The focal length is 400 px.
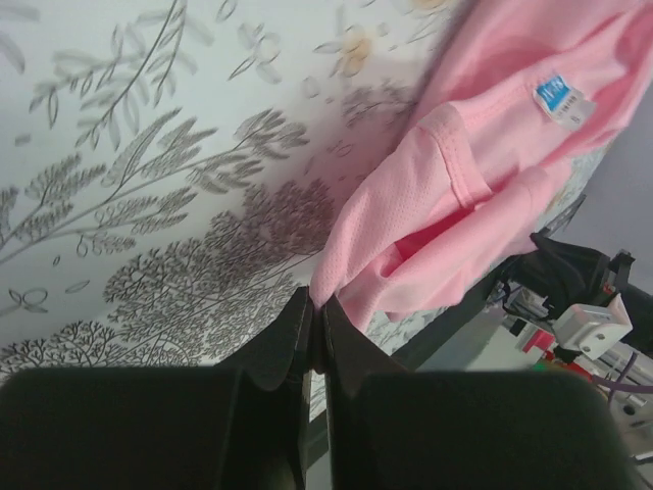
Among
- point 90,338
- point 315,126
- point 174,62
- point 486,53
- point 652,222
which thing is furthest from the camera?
point 652,222

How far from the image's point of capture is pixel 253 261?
17.0 cm

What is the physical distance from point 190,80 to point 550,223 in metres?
0.754

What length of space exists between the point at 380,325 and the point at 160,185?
254mm

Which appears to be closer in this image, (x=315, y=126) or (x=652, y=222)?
(x=315, y=126)

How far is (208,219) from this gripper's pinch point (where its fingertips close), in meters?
0.047

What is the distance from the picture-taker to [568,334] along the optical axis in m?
0.374

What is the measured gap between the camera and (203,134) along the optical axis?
0.120 metres

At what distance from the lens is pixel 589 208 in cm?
82.9

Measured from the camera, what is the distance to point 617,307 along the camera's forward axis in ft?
1.253

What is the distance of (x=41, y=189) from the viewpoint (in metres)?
0.096

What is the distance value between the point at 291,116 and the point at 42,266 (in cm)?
8.9

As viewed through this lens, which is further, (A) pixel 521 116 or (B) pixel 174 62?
(A) pixel 521 116

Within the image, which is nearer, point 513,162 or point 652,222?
point 513,162

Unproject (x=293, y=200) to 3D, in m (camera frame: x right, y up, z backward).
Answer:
(-0.010, 0.020, -0.167)

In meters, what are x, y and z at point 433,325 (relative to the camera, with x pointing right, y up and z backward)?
(0.140, -0.093, -0.488)

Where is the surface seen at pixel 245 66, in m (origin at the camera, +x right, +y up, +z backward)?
(-0.021, 0.053, -0.117)

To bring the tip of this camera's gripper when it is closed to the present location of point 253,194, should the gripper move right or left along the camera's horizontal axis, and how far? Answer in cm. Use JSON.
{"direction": "left", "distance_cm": 2.3}

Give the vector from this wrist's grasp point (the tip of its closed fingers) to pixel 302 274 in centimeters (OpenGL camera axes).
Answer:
(-0.7, 0.5, -5.4)

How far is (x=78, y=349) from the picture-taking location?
0.130m

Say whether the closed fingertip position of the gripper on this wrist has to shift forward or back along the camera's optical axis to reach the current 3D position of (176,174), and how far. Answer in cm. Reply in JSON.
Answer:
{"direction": "back", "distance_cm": 2.9}

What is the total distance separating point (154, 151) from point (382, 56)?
9.6 cm

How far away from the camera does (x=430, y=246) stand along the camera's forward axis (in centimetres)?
16.5

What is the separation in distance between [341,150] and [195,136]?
7.0 centimetres

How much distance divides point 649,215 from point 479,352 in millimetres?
504

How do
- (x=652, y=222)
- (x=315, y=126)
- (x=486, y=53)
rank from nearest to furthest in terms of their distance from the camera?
(x=315, y=126), (x=486, y=53), (x=652, y=222)

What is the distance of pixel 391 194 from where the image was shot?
0.484 feet
